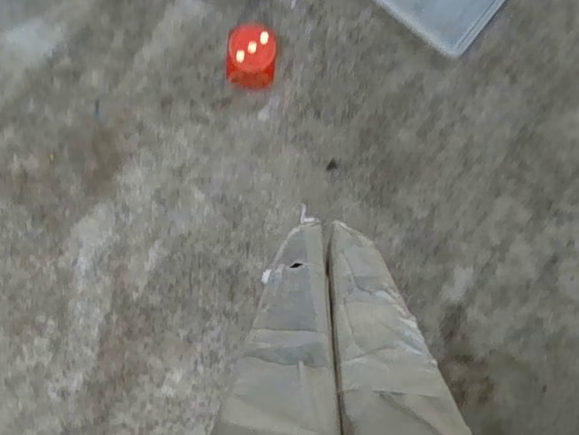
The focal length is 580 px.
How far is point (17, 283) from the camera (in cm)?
58.2
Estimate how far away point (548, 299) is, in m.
0.603
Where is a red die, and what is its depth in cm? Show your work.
Pixel: (251, 54)
Endpoints: (249, 88), (253, 23)
Apparent size = √((253 - 249)² + (88 - 23)²) = 65 px
Real size ≈ 6.1 cm
Depth = focal length · real size / apparent size = 580 · 6.1 / 65 = 54.4 cm
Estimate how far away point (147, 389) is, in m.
0.580
